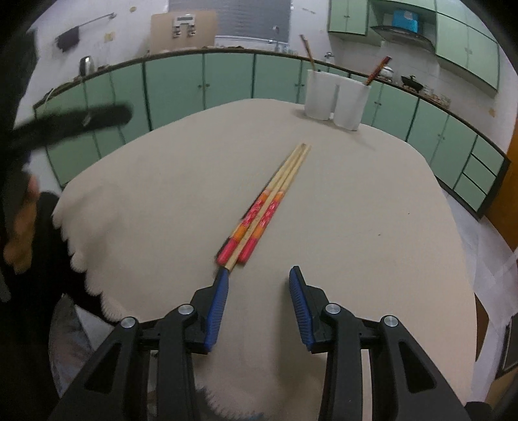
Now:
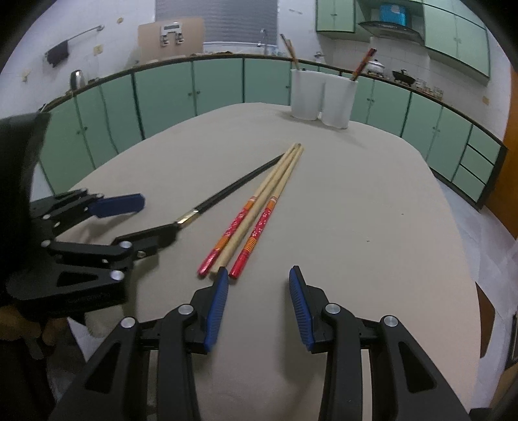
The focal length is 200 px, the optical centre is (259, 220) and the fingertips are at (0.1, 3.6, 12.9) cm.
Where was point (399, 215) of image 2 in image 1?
[402, 218]
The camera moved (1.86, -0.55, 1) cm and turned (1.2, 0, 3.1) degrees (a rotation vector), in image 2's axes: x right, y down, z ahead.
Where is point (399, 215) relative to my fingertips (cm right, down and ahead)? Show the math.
Match in image 1: (402, 218)
Lens distortion: too large to triangulate
Depth: about 18.3 cm
Right of the camera: about 15.6 cm
Down from the camera: about -0.5 cm
Offset = (right, down, depth) - fingertips = (15.6, -0.5, 18.3) - (0.1, 3.6, 12.9) = (15.5, -4.1, 5.4) cm
Between the fingers? no
